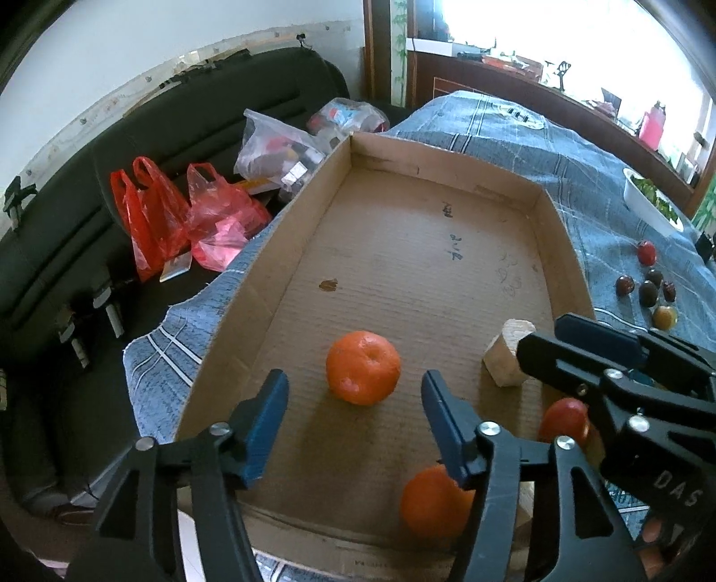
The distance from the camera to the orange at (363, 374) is 11.2 centimetres.
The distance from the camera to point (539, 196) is 21.9 centimetres.
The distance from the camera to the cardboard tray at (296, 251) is 17.4 centimetres.
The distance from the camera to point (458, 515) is 7.6 centimetres.
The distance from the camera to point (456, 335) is 15.7 centimetres.
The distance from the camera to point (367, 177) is 24.3 centimetres.
